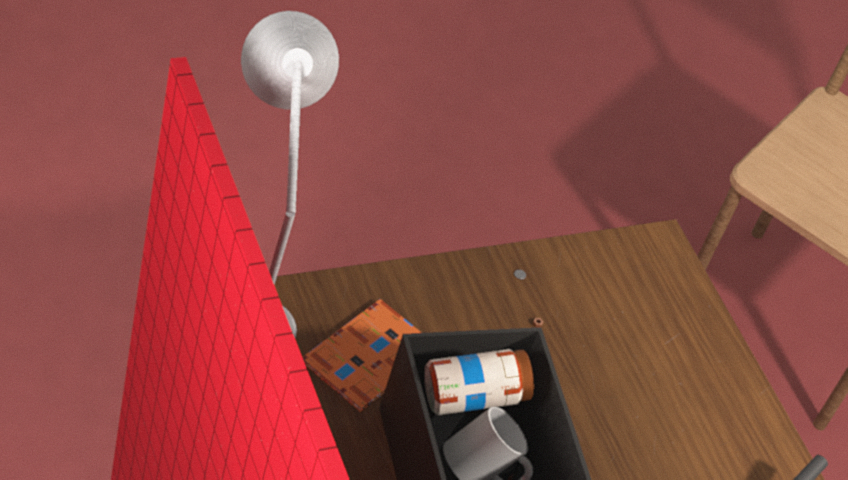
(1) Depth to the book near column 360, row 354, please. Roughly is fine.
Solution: approx. 2.6 metres
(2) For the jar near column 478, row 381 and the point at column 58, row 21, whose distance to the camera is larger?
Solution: the point at column 58, row 21
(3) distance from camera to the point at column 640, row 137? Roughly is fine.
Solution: approx. 4.3 metres
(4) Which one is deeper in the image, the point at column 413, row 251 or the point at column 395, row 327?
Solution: the point at column 413, row 251
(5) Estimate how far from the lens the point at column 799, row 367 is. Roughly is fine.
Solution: approx. 3.9 metres
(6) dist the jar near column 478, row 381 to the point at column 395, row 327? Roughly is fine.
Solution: approx. 0.3 metres
